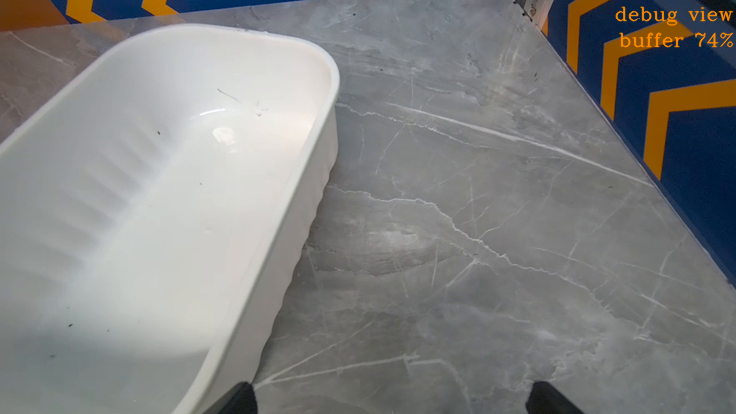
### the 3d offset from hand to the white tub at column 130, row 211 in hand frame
19.0 cm to the left, 1.0 cm up, 13.3 cm forward.

